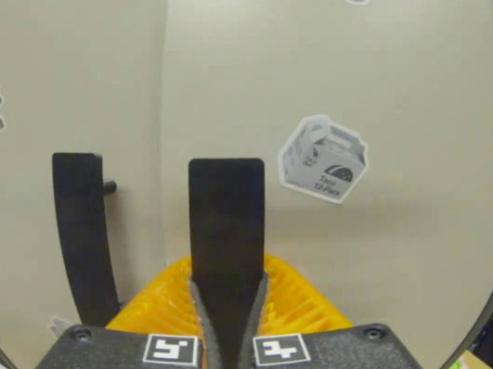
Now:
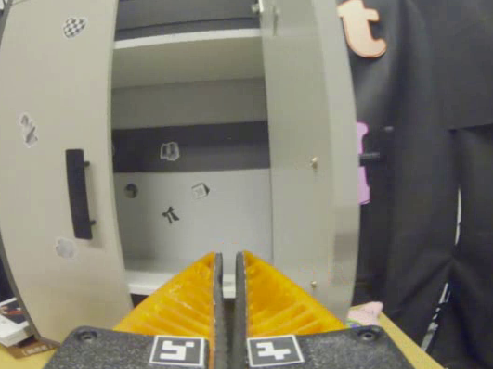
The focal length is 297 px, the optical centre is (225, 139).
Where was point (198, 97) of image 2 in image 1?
hidden
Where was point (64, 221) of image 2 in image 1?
[67, 295]
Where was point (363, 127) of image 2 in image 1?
hidden
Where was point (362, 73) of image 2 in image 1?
hidden
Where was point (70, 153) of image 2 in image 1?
[68, 163]
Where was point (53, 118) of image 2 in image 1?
[41, 79]
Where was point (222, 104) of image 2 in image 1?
hidden
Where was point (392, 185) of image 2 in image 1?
hidden
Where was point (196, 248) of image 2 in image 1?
hidden
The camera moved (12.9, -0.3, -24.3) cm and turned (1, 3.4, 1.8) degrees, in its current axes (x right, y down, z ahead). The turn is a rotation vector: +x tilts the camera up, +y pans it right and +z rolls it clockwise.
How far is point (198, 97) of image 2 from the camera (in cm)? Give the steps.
Same point in image 1: hidden, so can't triangulate
Depth ≈ 66.8 cm
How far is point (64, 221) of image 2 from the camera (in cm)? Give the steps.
Same point in image 1: (67, 295)
Lens distortion: too large to triangulate
Depth ≈ 41.0 cm
